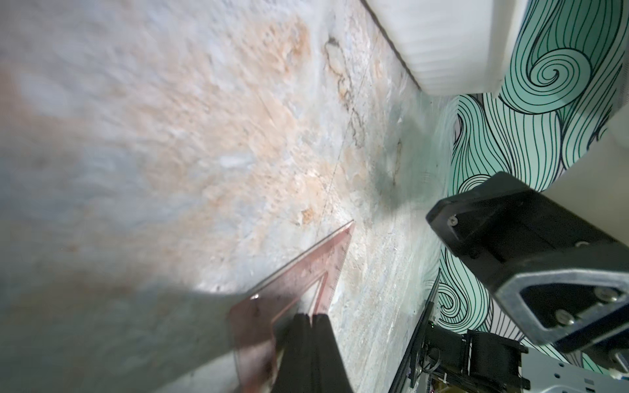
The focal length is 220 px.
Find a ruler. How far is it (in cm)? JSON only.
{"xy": [315, 268], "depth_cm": 10.5}
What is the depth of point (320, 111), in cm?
9.5
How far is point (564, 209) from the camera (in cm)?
14.2
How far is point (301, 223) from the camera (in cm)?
9.3
